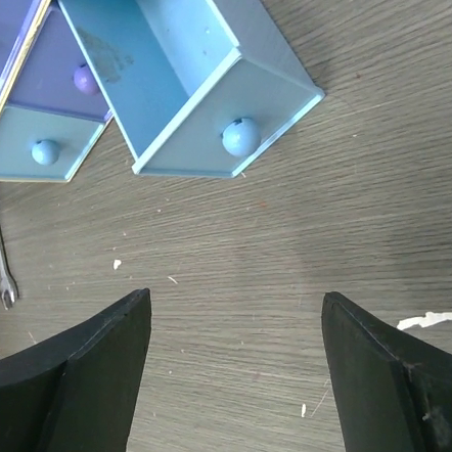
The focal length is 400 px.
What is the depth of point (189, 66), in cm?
25.3
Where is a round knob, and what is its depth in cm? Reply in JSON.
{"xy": [240, 138], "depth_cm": 19.0}
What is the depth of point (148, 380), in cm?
31.3
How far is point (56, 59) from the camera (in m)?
0.245
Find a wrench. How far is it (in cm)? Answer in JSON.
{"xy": [8, 291], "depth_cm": 44.8}
